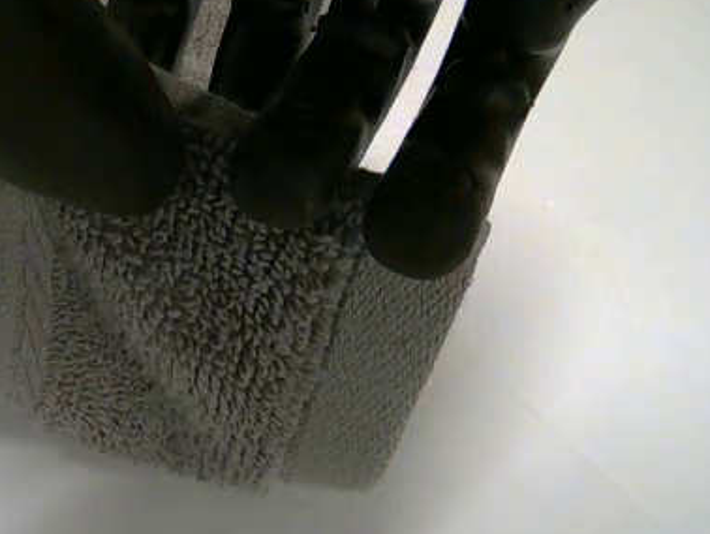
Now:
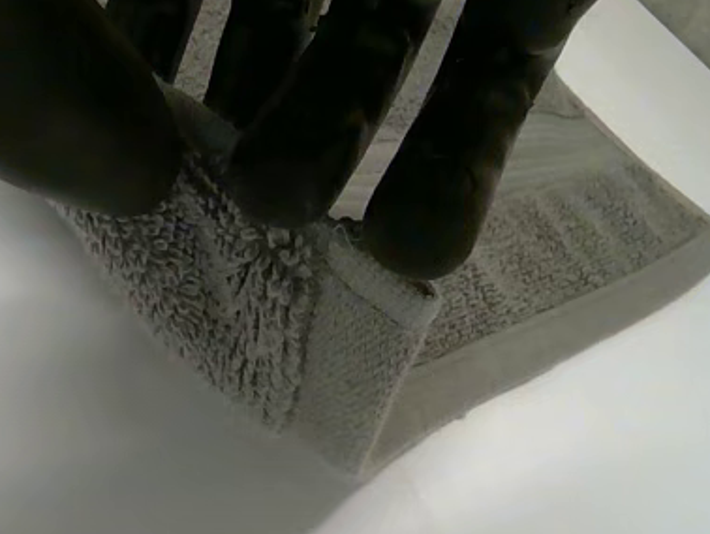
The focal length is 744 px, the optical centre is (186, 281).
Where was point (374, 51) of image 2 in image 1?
on the gripper
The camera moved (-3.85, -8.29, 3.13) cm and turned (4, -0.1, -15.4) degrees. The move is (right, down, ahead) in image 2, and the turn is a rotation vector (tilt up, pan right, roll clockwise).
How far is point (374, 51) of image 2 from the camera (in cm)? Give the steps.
Same point in image 1: it moves with the camera, so can't triangulate
Depth by eye ≈ 11.1 cm
